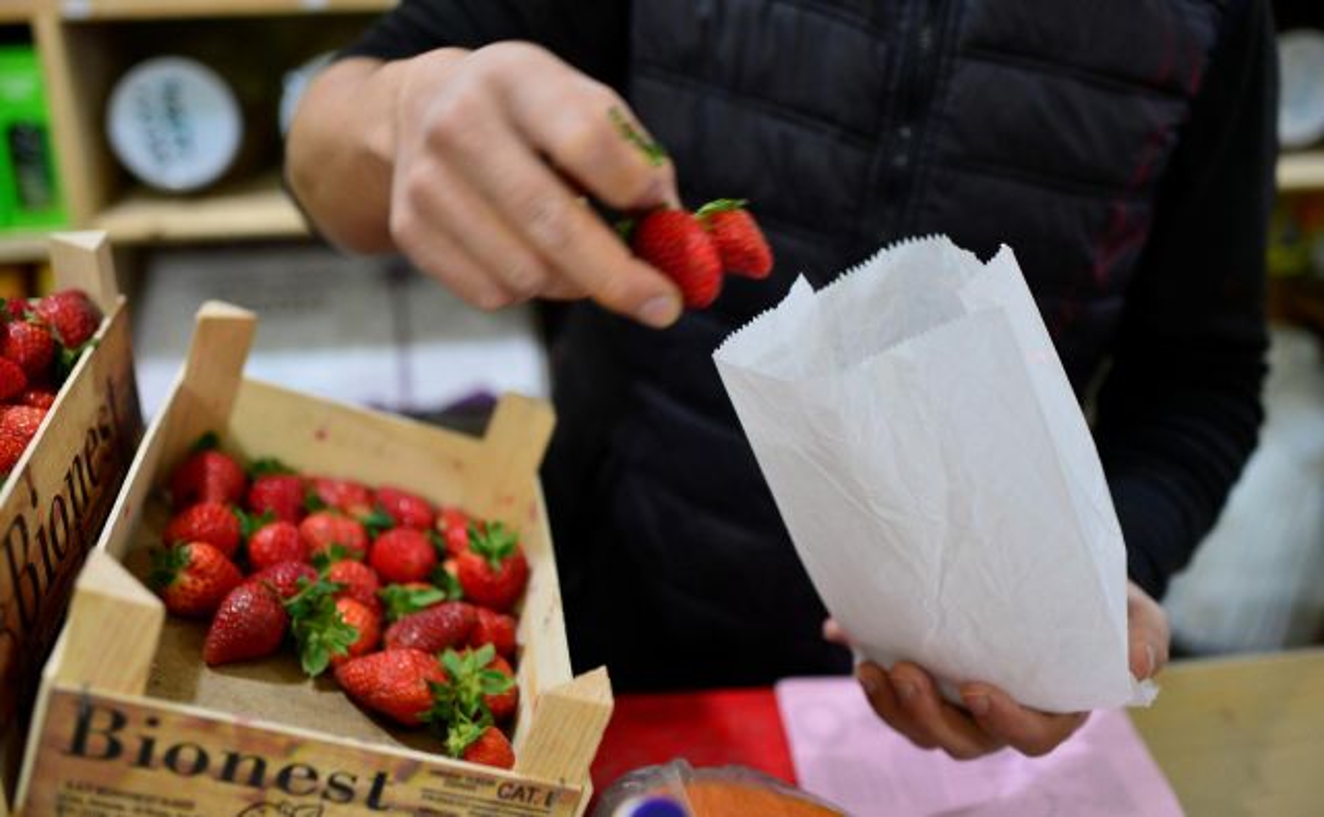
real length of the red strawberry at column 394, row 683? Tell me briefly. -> Roughly 4.8 cm.
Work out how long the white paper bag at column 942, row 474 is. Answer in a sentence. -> That's around 22.3 cm.
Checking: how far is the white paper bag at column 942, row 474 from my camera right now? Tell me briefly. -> Maybe 78.2 cm.
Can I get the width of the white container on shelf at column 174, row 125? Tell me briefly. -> Maybe 11.5 cm.
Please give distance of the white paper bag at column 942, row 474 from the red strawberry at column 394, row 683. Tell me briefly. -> 25.7 cm or so.
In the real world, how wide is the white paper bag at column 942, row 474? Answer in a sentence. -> It's about 13.7 cm across.
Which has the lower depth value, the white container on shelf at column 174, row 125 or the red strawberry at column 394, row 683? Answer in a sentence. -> The red strawberry is the nearer one.
